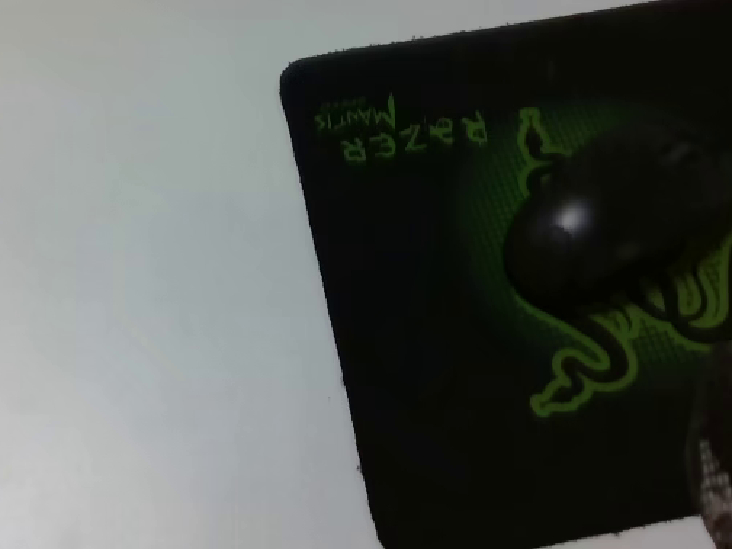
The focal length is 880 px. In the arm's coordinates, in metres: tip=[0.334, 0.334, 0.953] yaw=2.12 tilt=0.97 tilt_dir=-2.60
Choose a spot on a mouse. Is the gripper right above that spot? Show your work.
Mouse: at (641, 201)
Going straight down, the gripper lands: below the picture
Gap right in the picture ≈ 0.143 m
Gap up in the picture ≈ 0.153 m
Picture right, in the arm's axes = (cos(yaw), sin(yaw)) = (cos(2.12), sin(2.12)) = (-0.522, 0.853)
Picture up, in the arm's axes = (-sin(yaw), cos(yaw)) = (-0.853, -0.522)
Move = gap right × picture right + gap up × picture up = 0.143 × (-0.522, 0.853) + 0.153 × (-0.853, -0.522) = (-0.205, 0.042) m
Target = tip + move = (0.334, 0.334) + (-0.205, 0.042) = (0.129, 0.376) m
Length of the move = √((-0.205)² + 0.042²) = 0.209 m
Lined up (within 0.02 m)? 0.209 ≥ 0.02, so no
